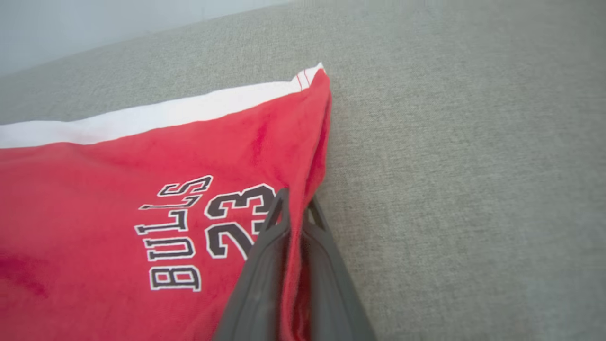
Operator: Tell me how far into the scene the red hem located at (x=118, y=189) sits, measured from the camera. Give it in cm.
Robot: It's about 11.6 cm away.
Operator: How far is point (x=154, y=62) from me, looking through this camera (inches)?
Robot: Around 7.2 in.
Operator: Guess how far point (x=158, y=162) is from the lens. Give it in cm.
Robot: The depth is 12.3 cm.
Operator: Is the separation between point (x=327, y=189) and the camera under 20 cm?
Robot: Yes.
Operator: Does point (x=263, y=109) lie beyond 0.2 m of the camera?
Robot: No.
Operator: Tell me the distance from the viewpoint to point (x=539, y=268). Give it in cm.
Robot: Roughly 9.1 cm.
